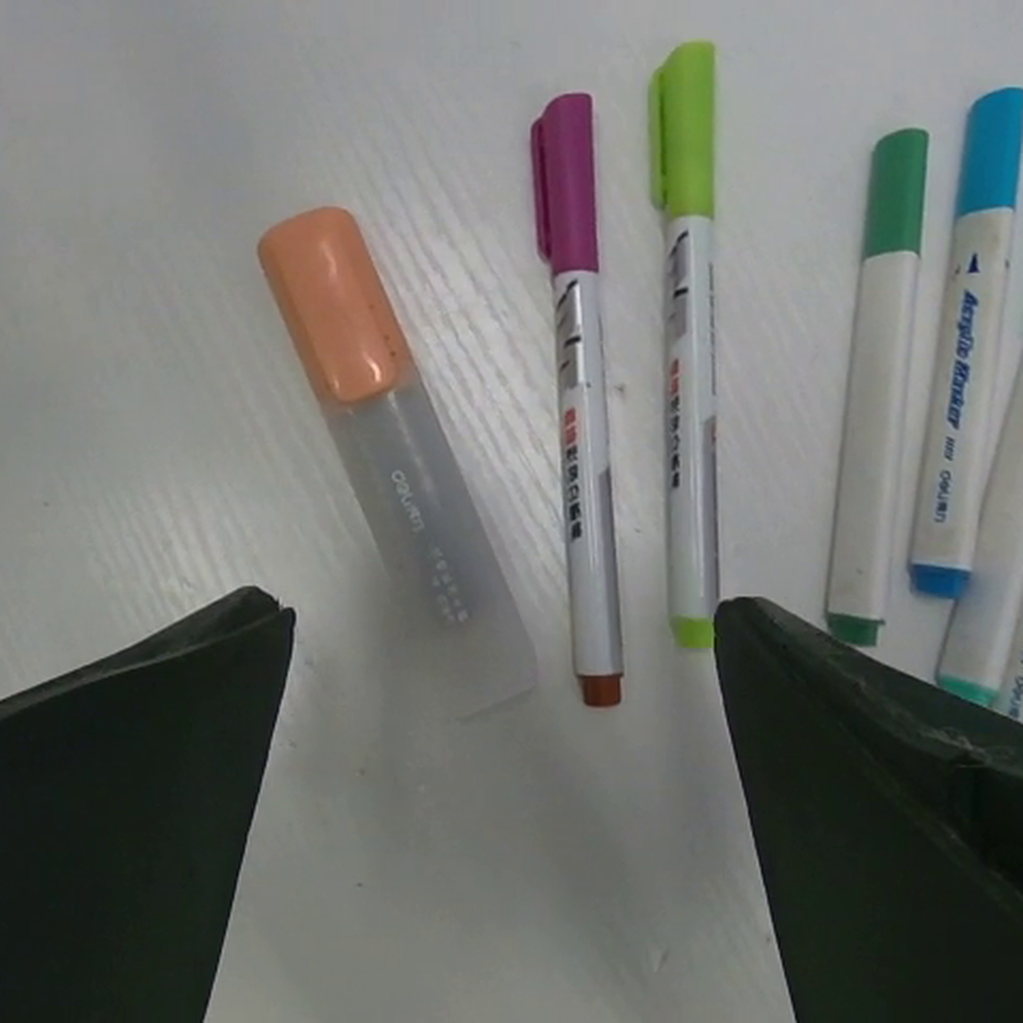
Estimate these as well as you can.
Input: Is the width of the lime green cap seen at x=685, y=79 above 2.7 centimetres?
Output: no
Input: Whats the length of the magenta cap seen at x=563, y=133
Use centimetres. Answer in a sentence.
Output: The actual length of the magenta cap seen at x=563, y=133 is close to 4.0 centimetres.
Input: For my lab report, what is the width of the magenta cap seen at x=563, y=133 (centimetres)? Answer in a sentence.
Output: The estimated width of the magenta cap seen at x=563, y=133 is 1.4 centimetres.
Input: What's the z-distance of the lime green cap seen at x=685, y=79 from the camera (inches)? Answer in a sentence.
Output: The distance from the camera to the lime green cap seen at x=685, y=79 is 7.6 inches.
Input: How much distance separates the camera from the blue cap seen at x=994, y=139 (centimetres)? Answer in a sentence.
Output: Looking through the camera, the blue cap seen at x=994, y=139 is about 19.8 centimetres away.
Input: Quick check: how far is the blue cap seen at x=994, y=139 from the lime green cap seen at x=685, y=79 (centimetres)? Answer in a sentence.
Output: The distance of the blue cap seen at x=994, y=139 from the lime green cap seen at x=685, y=79 is about 7.6 centimetres.
